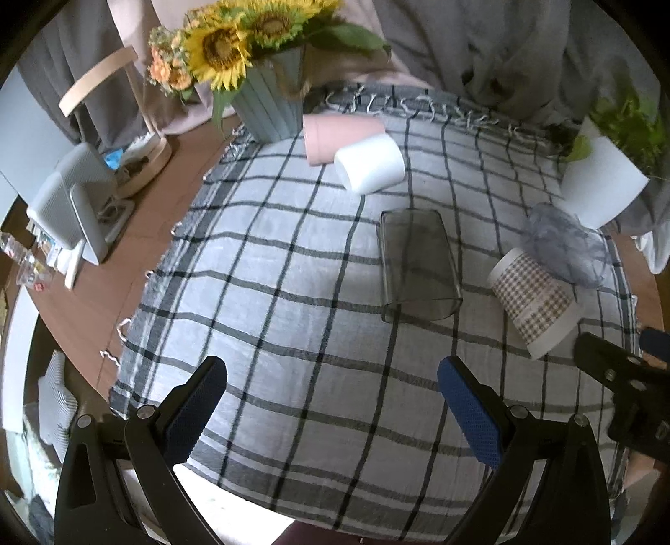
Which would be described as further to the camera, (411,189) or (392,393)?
(411,189)

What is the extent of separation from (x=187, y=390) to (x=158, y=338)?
22.7 centimetres

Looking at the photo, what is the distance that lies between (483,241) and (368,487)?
27.8 cm

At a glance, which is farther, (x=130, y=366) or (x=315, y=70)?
(x=315, y=70)

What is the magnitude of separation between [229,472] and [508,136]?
0.633 metres

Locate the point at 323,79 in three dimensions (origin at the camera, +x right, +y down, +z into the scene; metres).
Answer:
(-0.017, -0.382, 0.368)

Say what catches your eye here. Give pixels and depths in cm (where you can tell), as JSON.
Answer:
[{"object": "pale pink cylindrical cup", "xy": [335, 136], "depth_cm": 27.7}, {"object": "clear bluish plastic cup", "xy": [565, 245]}, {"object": "paper cup", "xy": [534, 302], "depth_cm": 16.8}, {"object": "wooden desk", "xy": [138, 234], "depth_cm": 33.4}]

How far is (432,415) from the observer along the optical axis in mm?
188

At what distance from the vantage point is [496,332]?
0.695ft

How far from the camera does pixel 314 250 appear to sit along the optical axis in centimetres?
27.1

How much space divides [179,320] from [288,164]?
257 mm

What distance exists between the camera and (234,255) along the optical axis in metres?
0.280

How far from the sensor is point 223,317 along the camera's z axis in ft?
0.815

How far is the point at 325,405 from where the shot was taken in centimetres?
20.4

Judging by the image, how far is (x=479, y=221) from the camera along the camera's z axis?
0.882ft

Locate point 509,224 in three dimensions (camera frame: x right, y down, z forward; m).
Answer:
(0.226, -0.076, 0.263)

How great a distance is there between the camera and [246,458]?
18.6 cm

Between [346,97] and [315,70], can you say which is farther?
[346,97]
